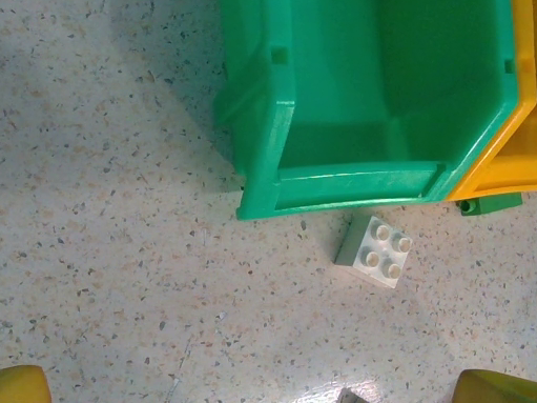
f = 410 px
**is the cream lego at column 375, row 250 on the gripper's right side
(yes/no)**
Yes

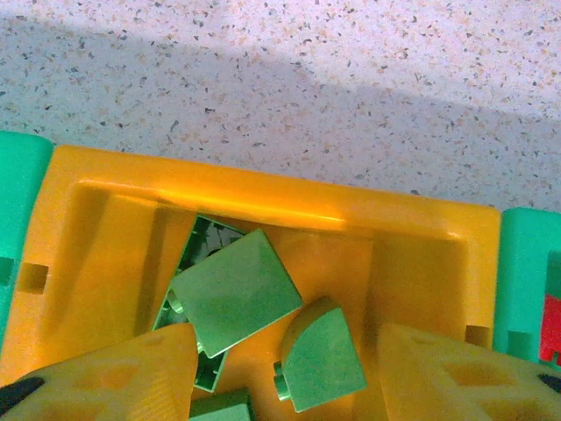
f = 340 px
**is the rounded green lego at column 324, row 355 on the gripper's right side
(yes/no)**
Yes

